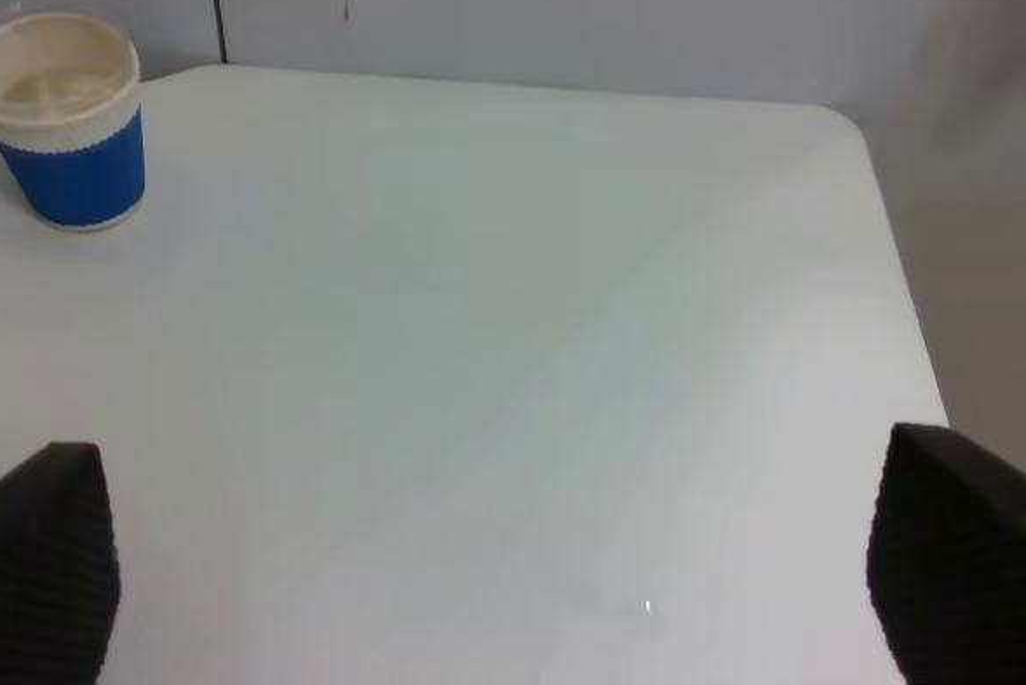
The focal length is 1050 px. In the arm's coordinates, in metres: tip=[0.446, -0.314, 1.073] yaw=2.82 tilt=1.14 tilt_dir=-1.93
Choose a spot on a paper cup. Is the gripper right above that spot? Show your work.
Paper cup: at (56, 119)
Where the gripper would land: below the image
Error right in the image ≈ -0.170 m
Error up in the image ≈ 0.310 m
Image right, in the arm's axes = (cos(yaw), sin(yaw)) = (cos(2.82), sin(2.82)) = (-0.949, 0.316)
Image up, in the arm's axes = (-sin(yaw), cos(yaw)) = (-0.316, -0.949)
Move = error right × image right + error up × image up = -0.170 × (-0.949, 0.316) + 0.310 × (-0.316, -0.949) = (0.063, -0.348) m
New position = tip + move = (0.446, -0.314) + (0.063, -0.348) = (0.509, -0.662) m
Length of the move = √(0.063² + (-0.348)²) = 0.354 m
Lined up (within 0.02 m)? 0.354 ≥ 0.02, so no
